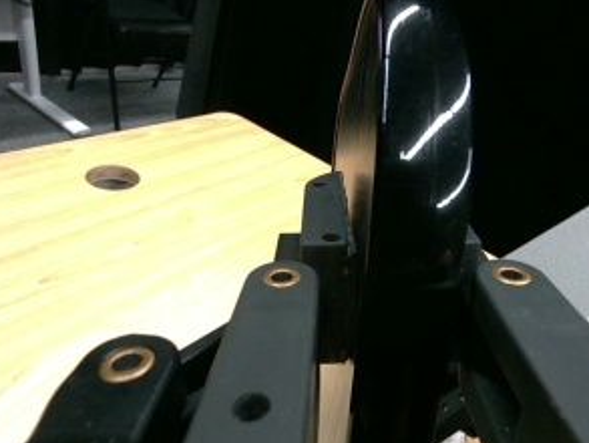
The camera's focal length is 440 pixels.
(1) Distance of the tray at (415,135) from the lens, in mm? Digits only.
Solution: 69
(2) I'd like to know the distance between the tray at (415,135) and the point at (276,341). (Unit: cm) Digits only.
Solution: 3.8
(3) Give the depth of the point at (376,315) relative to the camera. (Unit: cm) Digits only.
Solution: 7.3
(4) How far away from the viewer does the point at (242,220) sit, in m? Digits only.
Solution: 0.447
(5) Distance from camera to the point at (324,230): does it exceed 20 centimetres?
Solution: no
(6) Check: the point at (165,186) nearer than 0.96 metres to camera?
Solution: yes
